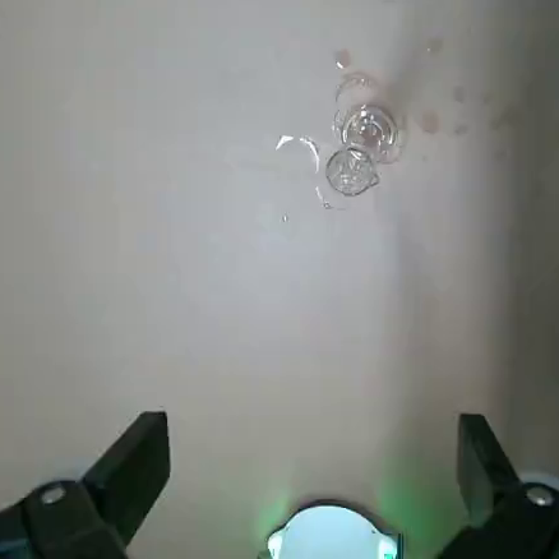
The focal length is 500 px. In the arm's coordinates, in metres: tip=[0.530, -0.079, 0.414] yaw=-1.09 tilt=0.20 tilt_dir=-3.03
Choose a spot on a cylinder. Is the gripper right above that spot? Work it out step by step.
Cylinder: at (364, 141)
Going straight down, the gripper lands at: (368, 189)
Offset right in the image ≈ -0.005 m
Offset up in the image ≈ 0.053 m
Image right, in the arm's axes = (cos(yaw), sin(yaw)) = (cos(-1.09), sin(-1.09)) = (0.462, -0.887)
Image up, in the arm's axes = (-sin(yaw), cos(yaw)) = (0.887, 0.462)
Move = offset right · image right + offset up · image up = -0.005 · (0.462, -0.887) + 0.053 · (0.887, 0.462) = (0.045, 0.029) m
Target = tip + move = (0.530, -0.079) + (0.045, 0.029) = (0.575, -0.050) m
Length of the move = √(0.045² + 0.029²) = 0.054 m
Lined up (within 0.02 m)? 0.054 ≥ 0.02, so no
